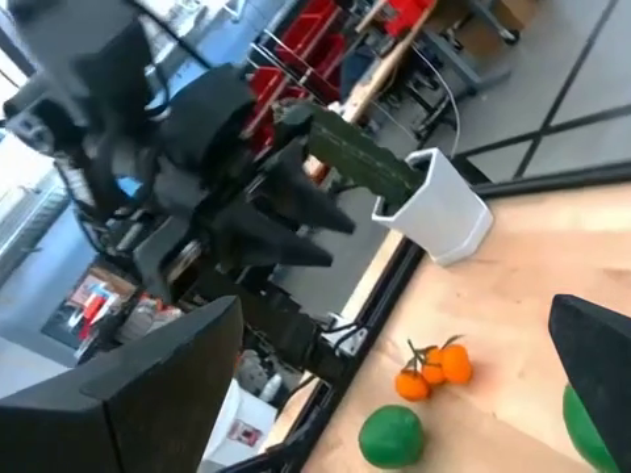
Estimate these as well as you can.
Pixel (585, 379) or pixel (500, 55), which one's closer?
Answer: That's pixel (585, 379).
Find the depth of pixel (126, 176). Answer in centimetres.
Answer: Depth: 31.9 cm.
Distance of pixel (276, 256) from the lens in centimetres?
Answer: Roughly 29.3 cm from the viewpoint.
